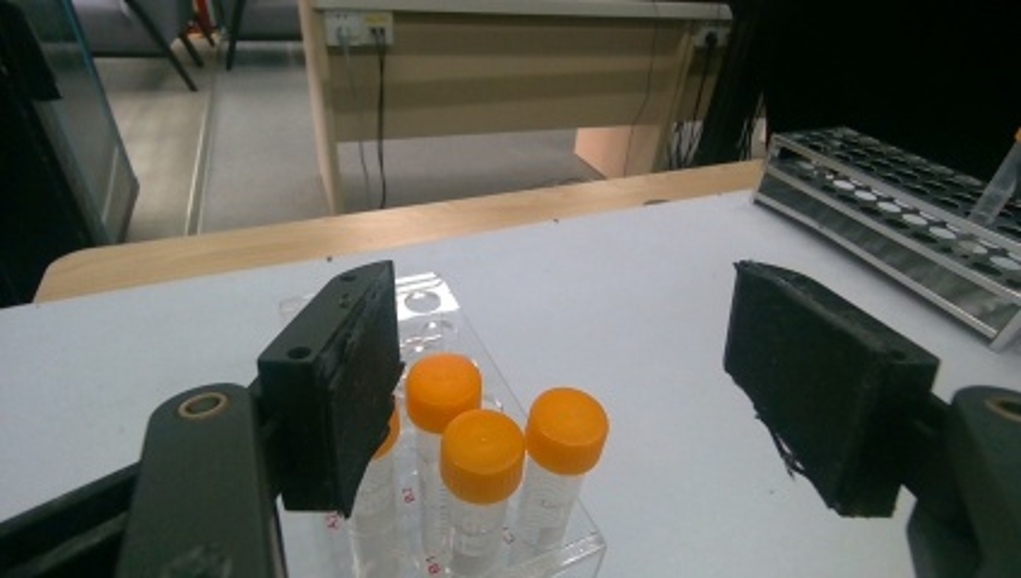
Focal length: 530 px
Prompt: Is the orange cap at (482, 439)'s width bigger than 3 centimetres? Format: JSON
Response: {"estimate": false}

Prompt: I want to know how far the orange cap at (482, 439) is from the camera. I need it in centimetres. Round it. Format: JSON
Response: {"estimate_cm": 13}

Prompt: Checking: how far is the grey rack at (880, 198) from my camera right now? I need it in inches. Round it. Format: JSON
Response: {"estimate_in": 17}

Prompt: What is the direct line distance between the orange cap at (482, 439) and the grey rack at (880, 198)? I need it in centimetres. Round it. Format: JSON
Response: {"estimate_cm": 46}

